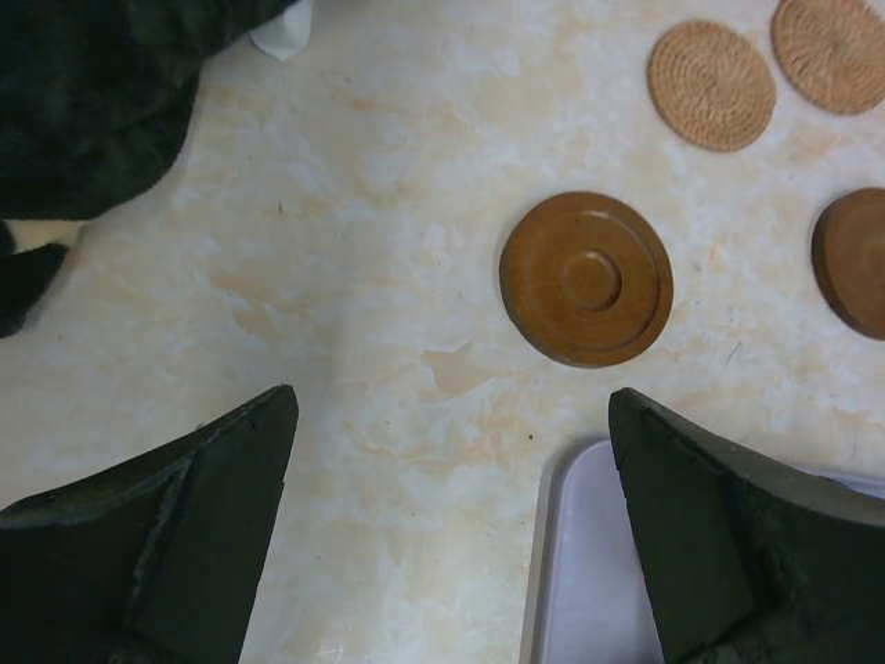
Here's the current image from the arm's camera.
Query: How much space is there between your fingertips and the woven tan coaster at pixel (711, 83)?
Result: 34.8 cm
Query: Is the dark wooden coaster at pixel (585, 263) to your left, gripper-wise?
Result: no
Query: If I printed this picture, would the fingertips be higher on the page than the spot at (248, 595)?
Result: yes
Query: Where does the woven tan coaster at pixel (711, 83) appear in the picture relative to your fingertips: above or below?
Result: above
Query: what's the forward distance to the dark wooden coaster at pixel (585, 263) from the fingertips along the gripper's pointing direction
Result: 16.4 cm
